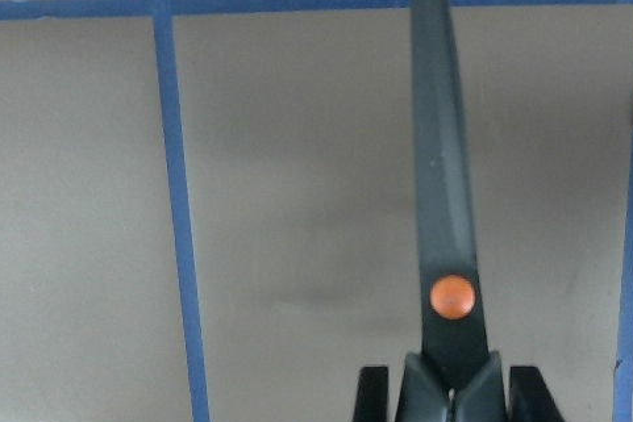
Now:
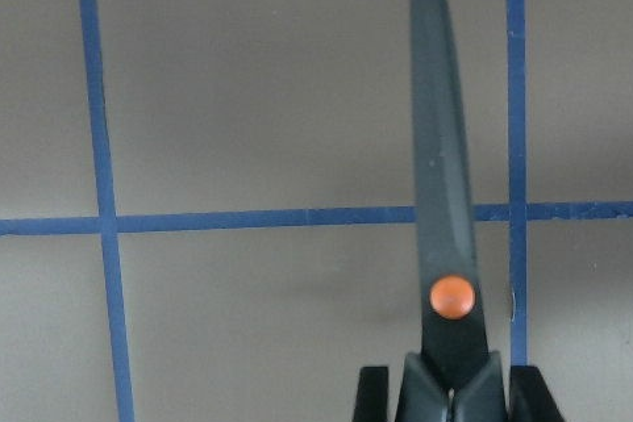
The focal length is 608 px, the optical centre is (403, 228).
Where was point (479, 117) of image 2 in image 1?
out of view
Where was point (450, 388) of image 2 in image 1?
moved
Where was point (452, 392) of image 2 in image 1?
moved
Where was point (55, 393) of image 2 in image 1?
[103, 208]
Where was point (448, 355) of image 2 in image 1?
moved
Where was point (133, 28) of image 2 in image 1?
out of view
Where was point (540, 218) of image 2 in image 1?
out of view
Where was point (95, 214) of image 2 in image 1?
out of view
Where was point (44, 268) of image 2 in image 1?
[87, 60]
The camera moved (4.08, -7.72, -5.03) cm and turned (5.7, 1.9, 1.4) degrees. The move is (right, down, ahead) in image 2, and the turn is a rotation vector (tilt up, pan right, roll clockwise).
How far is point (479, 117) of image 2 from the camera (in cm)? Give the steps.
Match in image 1: out of view, so can't triangulate
Estimated depth: about 35.3 cm
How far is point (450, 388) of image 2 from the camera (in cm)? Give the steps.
Match in image 1: it moved, so can't triangulate
Estimated depth: about 14.4 cm
